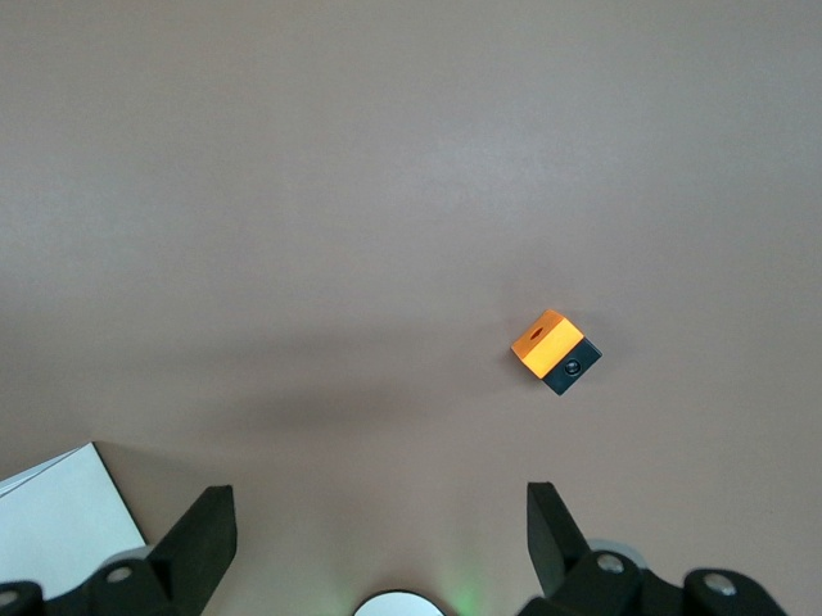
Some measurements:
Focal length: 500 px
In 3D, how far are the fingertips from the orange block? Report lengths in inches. 17.5
